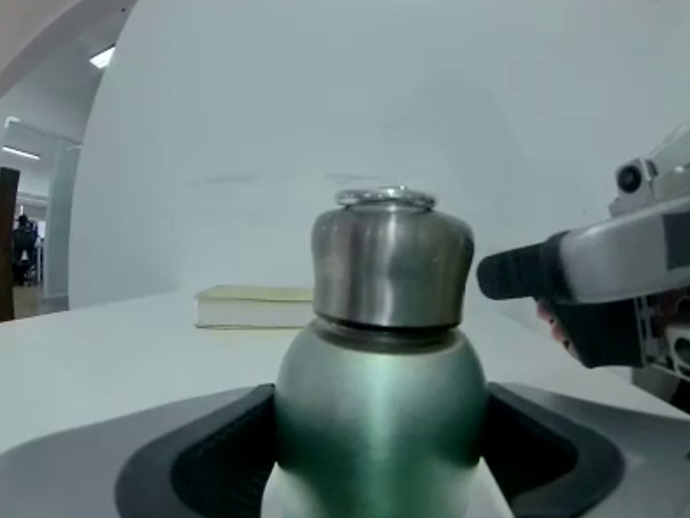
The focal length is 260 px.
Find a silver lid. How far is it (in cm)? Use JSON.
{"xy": [390, 262], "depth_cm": 7.5}
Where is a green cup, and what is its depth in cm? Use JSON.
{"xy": [381, 457], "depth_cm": 6.6}
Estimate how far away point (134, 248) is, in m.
0.597
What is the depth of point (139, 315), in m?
0.356
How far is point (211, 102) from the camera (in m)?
0.593
